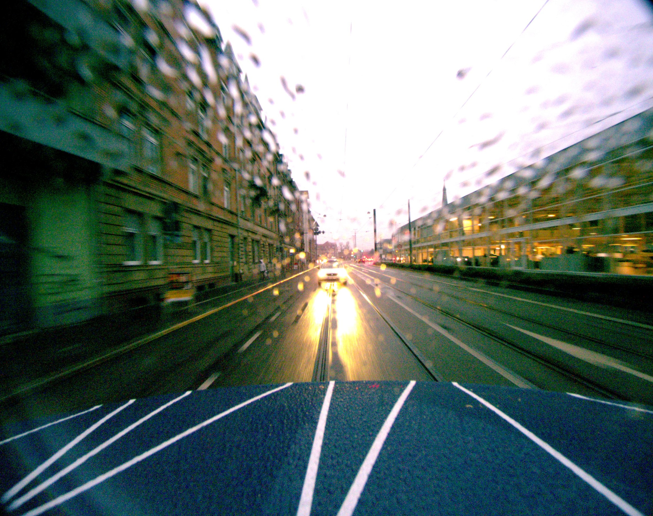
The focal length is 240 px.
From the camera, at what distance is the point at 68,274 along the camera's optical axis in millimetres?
6423

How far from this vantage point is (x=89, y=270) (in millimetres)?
6969

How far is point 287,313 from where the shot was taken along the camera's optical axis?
25.3 feet

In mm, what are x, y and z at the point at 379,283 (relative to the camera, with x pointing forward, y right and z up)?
(14125, 3188, -1546)

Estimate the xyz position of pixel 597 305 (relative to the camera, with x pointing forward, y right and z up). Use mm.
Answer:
(6867, 8085, -1419)

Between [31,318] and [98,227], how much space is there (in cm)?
285

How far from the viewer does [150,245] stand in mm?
9909

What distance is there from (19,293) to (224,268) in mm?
9696

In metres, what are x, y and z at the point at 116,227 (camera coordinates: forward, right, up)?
(7.87, -6.70, 0.96)

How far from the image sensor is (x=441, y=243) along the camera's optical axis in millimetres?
28211

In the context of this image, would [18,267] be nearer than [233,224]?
Yes

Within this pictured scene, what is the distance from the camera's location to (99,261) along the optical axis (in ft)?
23.8

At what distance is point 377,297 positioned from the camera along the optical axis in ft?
32.0

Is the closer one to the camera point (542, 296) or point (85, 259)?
point (85, 259)

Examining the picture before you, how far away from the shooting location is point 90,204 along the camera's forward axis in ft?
23.1

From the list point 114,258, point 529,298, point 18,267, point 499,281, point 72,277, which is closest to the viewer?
point 18,267

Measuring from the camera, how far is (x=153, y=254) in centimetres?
1005

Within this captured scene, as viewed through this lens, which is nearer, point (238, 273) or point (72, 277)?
point (72, 277)

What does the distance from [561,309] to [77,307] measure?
13.5 metres

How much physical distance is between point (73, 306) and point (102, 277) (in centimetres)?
110

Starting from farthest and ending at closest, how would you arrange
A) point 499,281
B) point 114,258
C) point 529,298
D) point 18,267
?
1. point 499,281
2. point 529,298
3. point 114,258
4. point 18,267

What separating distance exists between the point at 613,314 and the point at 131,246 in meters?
15.3

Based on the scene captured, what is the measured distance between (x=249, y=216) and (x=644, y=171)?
27205mm
